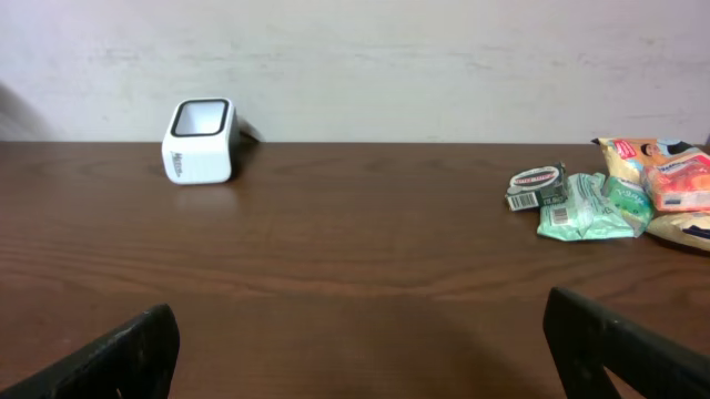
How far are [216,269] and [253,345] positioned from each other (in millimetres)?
103

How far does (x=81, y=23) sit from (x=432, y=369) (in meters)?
0.673

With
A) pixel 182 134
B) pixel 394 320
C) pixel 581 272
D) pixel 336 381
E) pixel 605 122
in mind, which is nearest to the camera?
pixel 336 381

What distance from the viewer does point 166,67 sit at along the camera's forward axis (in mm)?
570

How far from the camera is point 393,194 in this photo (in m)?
0.470

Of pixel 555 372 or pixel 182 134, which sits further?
pixel 182 134

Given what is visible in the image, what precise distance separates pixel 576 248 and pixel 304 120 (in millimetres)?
432

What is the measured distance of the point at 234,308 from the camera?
0.311 m

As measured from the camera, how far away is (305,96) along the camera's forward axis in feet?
1.921

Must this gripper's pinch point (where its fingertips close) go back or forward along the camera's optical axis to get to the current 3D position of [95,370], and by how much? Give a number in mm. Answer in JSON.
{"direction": "back", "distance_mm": 31}

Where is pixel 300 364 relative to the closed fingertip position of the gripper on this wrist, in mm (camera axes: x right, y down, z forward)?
(-38, 88, 170)

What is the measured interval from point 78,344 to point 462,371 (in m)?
0.298

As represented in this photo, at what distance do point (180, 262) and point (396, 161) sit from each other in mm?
333

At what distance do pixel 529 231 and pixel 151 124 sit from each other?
0.614 meters

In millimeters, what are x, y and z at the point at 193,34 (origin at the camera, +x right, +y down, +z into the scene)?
(-241, -248, 544)

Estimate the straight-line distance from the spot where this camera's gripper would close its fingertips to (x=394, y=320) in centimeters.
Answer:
21.6

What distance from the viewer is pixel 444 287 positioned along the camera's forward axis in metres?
0.328

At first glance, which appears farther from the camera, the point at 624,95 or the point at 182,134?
the point at 624,95

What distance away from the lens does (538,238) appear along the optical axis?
1.259 ft

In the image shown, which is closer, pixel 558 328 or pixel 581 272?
pixel 558 328

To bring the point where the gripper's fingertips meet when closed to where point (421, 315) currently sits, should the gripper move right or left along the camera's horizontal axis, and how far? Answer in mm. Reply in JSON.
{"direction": "right", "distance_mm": 58}

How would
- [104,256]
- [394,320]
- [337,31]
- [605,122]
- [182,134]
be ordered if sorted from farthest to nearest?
[605,122] > [337,31] > [182,134] > [104,256] > [394,320]

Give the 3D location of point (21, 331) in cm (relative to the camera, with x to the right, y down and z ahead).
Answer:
(-27.1, 11.0, 29.3)

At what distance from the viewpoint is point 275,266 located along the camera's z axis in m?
0.356

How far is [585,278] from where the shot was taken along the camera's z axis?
0.332m

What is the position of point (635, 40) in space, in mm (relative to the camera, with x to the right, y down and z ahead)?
(414, -230, 521)

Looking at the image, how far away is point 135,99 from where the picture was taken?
601 millimetres
